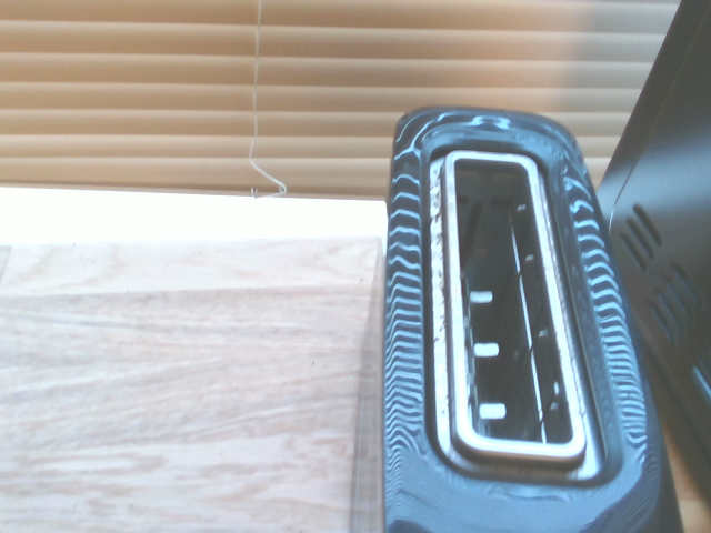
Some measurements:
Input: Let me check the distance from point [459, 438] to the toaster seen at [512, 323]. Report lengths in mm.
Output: about 80 mm
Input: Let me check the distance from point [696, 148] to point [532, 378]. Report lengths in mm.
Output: about 142 mm
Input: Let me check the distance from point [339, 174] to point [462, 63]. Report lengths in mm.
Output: about 113 mm
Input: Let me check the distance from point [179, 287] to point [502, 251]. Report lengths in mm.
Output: about 203 mm
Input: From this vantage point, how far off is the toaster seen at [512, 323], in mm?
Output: about 258 mm
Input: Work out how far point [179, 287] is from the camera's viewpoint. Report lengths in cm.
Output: about 39.7 cm
